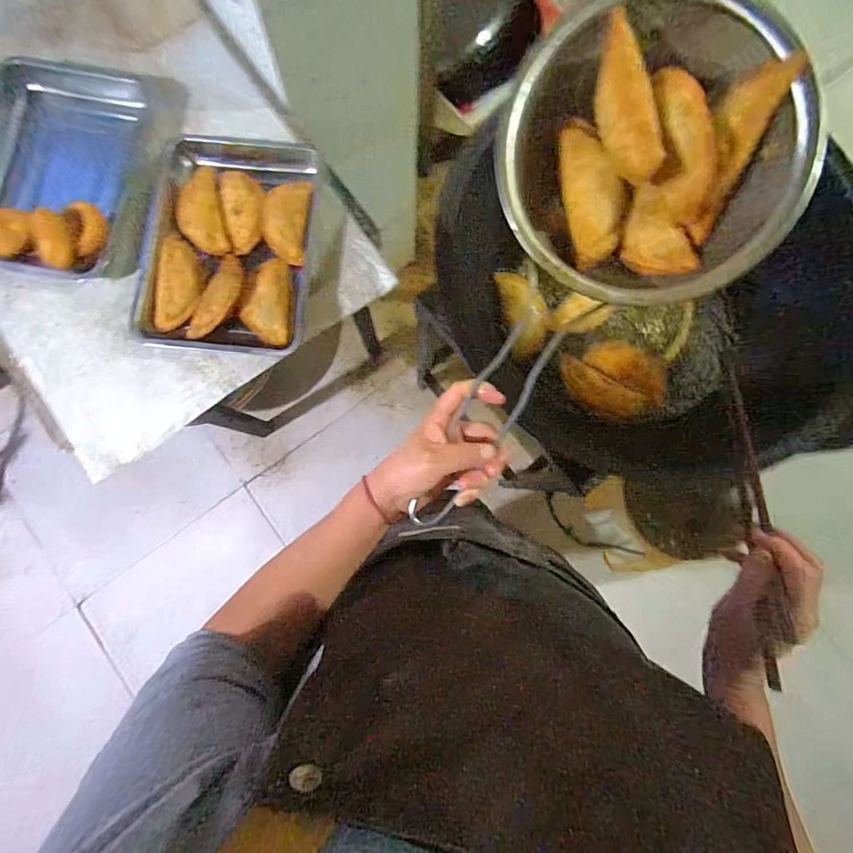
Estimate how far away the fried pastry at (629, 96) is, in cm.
33.8
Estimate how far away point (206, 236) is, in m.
0.617
